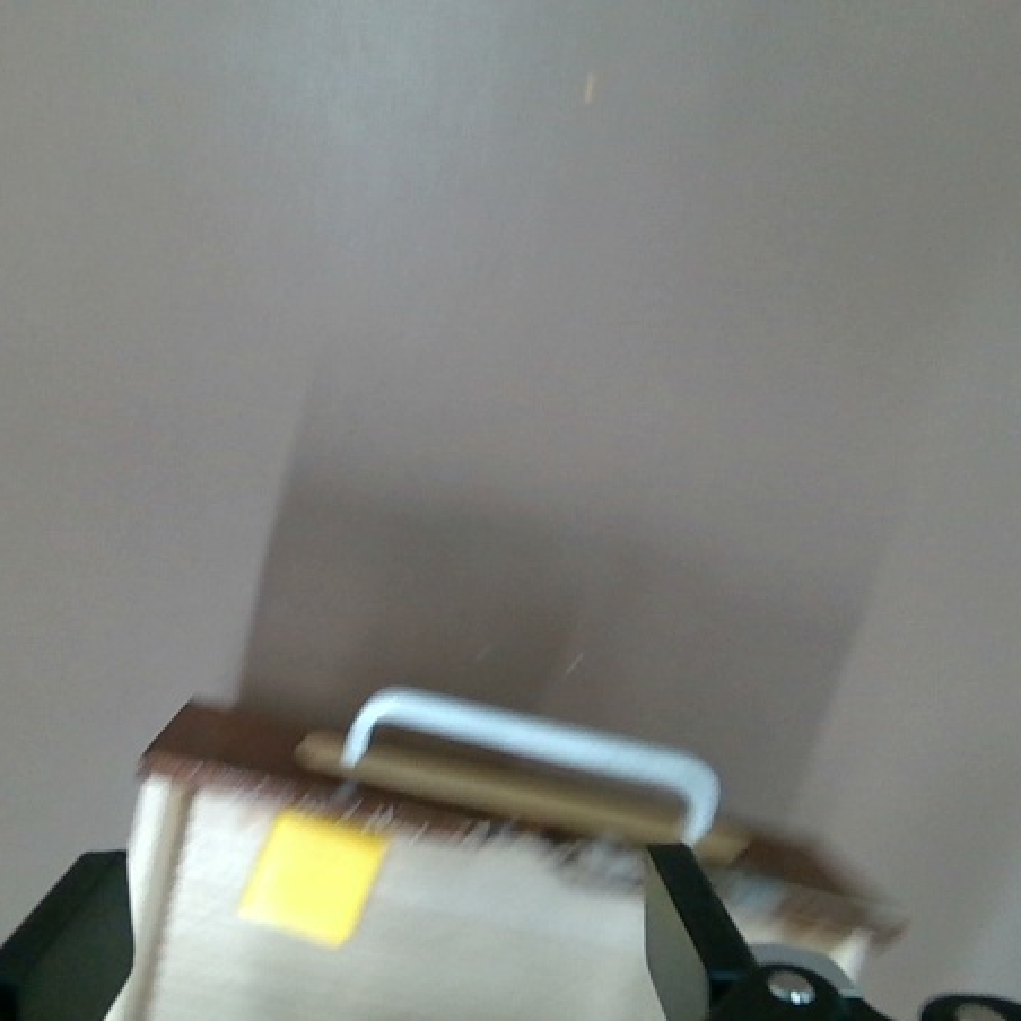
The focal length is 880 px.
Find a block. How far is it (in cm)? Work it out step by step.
Position in the image: (310, 873)
Edge pixels: (257, 857), (368, 896)
Span in the image = √((368 − 257)² + (896 − 857)²) = 118 px
True span ≈ 4.9 cm
Depth = focal length × true span ÷ span in the image = 880 × 4.9 ÷ 118 = 36.5 cm
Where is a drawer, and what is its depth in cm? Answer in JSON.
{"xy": [486, 961], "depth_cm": 43.0}
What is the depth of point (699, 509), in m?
0.499
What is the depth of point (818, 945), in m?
0.391
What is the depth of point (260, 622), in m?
0.509
